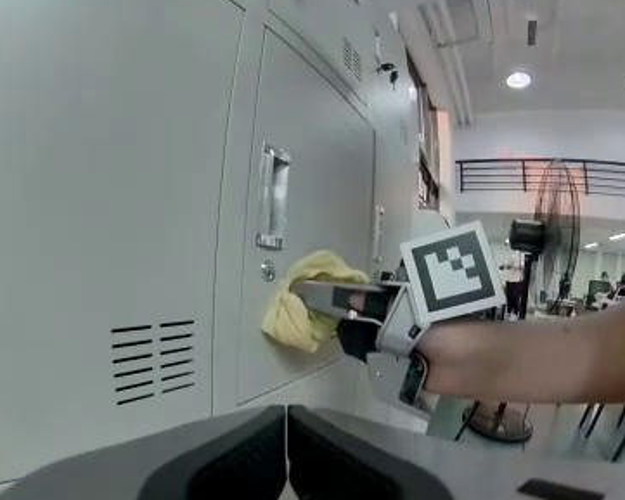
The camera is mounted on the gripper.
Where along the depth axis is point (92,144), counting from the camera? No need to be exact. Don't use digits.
thirteen centimetres
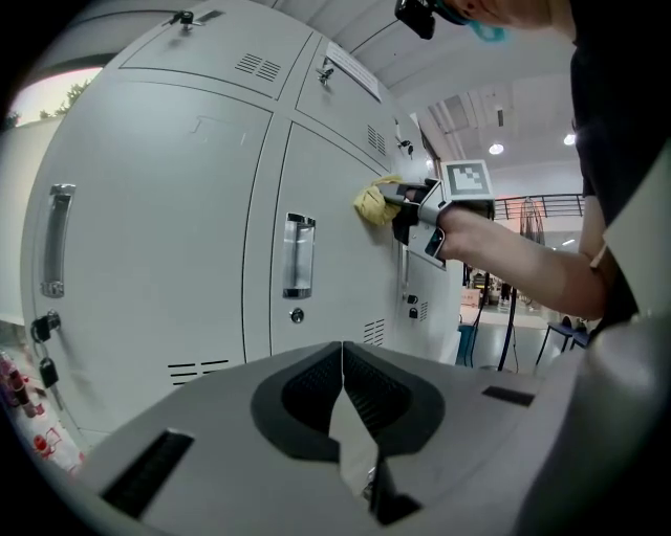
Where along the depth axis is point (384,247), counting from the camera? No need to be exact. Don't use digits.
thirty-three centimetres
